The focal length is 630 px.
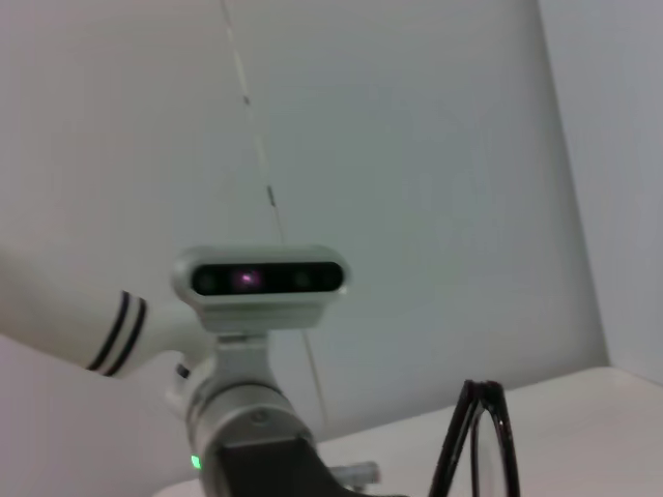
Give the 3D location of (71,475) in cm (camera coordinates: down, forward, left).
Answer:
(25.8, 72.4, 30.4)

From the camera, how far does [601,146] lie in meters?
0.750

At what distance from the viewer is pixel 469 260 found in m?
0.804

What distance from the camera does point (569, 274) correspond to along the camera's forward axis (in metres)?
0.839

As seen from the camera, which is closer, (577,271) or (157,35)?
(157,35)

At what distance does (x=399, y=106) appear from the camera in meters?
0.764

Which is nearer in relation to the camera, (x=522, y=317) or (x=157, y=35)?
(x=157, y=35)

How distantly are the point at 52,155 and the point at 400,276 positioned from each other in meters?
0.422

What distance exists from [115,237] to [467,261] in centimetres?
42.7

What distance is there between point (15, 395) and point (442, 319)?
1.665 feet

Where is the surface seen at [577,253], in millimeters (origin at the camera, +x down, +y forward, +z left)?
(4, 839, -318)

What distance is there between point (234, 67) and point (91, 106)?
0.161 meters

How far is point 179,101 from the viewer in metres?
0.709

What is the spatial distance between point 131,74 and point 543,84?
0.501 metres

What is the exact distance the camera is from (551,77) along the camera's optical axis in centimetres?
80.9

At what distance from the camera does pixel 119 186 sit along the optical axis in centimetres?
70.2

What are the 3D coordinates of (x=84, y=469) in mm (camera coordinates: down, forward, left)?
(251, 726, 290)

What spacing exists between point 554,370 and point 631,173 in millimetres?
284

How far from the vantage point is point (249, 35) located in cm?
71.9

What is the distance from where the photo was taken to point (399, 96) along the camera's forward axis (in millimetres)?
763
